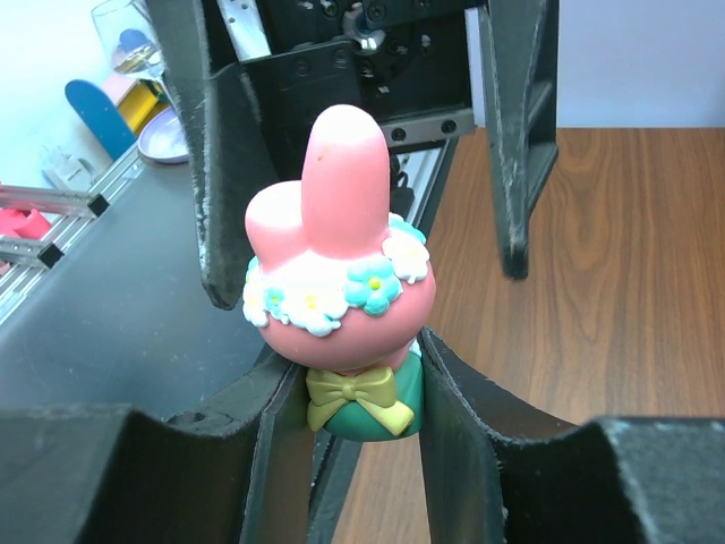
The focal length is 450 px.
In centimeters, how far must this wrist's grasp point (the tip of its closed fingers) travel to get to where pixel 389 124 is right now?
8.3

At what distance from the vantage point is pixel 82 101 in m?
1.714

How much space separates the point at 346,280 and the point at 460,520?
0.149ft

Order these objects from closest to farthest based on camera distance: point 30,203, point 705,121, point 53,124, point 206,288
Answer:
point 206,288 < point 705,121 < point 30,203 < point 53,124

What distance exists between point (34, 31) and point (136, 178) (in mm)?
1391

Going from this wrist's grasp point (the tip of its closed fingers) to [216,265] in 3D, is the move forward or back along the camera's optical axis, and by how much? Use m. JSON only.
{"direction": "back", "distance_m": 0.027}

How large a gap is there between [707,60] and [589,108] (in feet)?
0.438

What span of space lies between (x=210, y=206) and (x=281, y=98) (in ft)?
0.205

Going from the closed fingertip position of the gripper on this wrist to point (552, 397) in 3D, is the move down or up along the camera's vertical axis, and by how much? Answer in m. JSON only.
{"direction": "down", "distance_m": 0.085}

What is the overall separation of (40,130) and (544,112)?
6.851ft

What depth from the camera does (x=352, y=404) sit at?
0.345ft

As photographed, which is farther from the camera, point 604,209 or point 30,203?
point 30,203

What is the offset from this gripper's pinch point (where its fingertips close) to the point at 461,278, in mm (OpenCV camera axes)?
(100, -19, 337)

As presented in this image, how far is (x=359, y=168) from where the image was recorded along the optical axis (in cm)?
8.0

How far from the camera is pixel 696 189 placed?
0.494 m

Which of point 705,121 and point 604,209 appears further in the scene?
point 705,121

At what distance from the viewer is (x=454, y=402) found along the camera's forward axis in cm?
8.1

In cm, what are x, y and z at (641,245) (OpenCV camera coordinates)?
(28.3, -3.5, 46.3)

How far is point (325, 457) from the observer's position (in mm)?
394

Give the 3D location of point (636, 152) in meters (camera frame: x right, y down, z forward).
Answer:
(0.331, -0.158, 0.551)

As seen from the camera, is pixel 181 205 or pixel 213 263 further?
pixel 181 205

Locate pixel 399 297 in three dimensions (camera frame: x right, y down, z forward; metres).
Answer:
(0.006, 0.004, 0.089)

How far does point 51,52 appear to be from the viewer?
65.43 inches

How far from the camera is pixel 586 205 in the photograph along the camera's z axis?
1.684 feet

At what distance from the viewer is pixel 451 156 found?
2.045 feet

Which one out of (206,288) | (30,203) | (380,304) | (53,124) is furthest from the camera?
(53,124)

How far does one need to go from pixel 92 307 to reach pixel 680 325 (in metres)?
0.668
